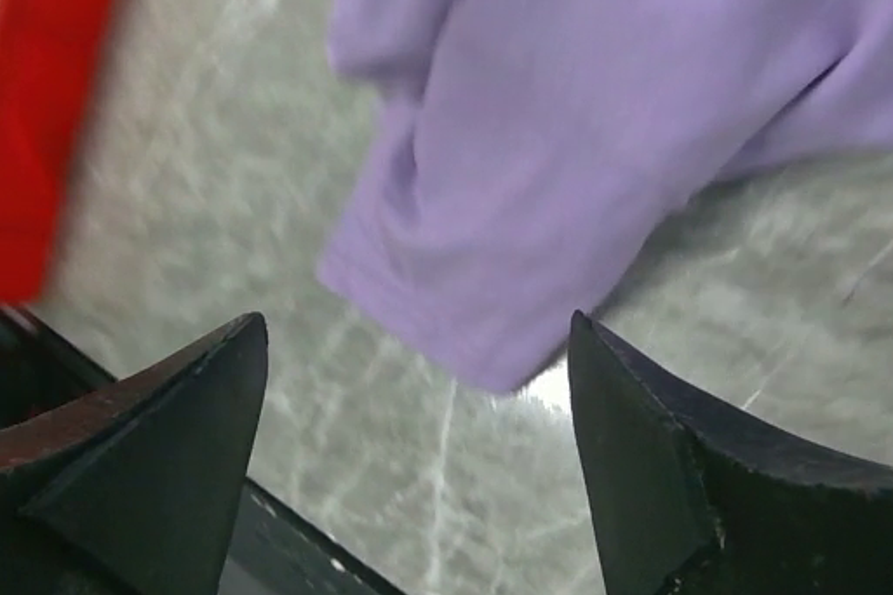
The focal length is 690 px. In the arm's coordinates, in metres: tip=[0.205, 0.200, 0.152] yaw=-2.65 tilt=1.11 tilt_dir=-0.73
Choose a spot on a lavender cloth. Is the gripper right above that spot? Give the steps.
Lavender cloth: at (596, 23)
Going straight down, the gripper lands at: (638, 331)
Gap right in the picture ≈ 0.017 m (as if seen from straight overhead; perspective puts the point's pixel left of the landing spot)
Gap up in the picture ≈ 0.089 m
Picture right, in the arm's axes = (cos(yaw), sin(yaw)) = (cos(-2.65), sin(-2.65)) = (-0.882, -0.472)
Picture up, in the arm's axes = (-sin(yaw), cos(yaw)) = (0.472, -0.882)
Move = gap right × picture right + gap up × picture up = 0.017 × (-0.882, -0.472) + 0.089 × (0.472, -0.882) = (0.027, -0.087) m
Goal = tip + move = (0.205, 0.200) + (0.027, -0.087) = (0.232, 0.113) m
Length of the move = √(0.027² + (-0.087)²) = 0.091 m
Lined up (within 0.02 m)? 0.091 ≥ 0.02, so no
